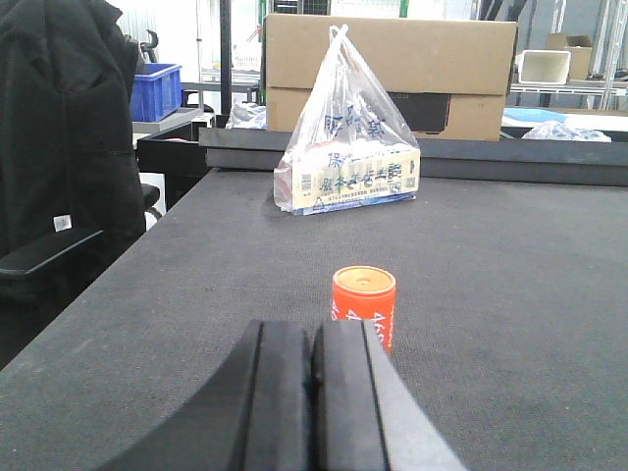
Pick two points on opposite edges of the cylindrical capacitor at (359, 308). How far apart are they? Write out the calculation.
Actual size ≈ 4.5 cm
Edge pixels: (332, 307), (394, 310)
Size in pixels = √((394 - 332)² + (310 - 307)²) = 62 px
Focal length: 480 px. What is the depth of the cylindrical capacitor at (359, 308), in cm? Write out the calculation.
Distance = focal length × actual size / size in pixels = 480 × 4.5 / 62 = 34.8 cm
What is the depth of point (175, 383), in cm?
34.2
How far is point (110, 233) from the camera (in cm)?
100.4
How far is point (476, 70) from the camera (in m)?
0.882
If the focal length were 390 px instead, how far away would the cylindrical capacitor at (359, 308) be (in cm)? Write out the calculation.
Distance = focal length × actual size / size in pixels = 390 × 4.5 / 62 = 28.3 cm
